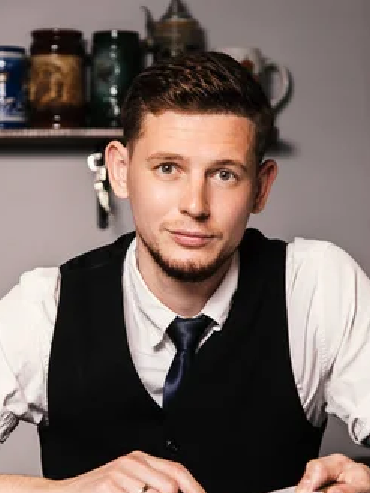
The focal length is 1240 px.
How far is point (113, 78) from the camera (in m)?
2.93
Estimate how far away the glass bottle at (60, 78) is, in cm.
293.8
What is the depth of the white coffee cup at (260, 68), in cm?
298.2
